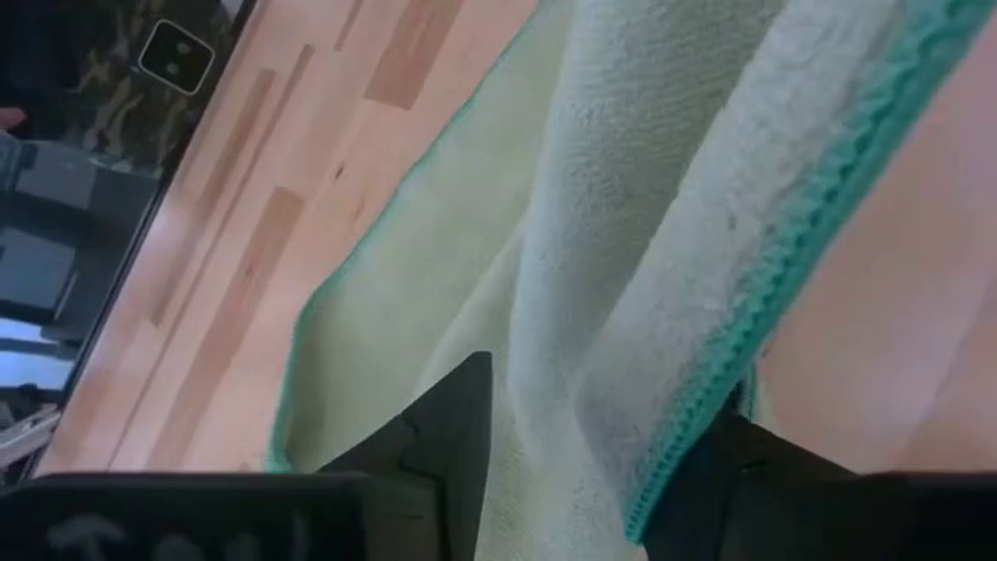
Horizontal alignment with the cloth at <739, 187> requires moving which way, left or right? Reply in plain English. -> Measured against the claw, the cloth at <739, 187> lies right.
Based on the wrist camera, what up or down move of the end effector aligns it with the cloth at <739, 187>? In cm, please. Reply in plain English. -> Seen from the wrist camera, the cloth at <739, 187> sits off the gripper axis vertically, at 4.4 cm up.
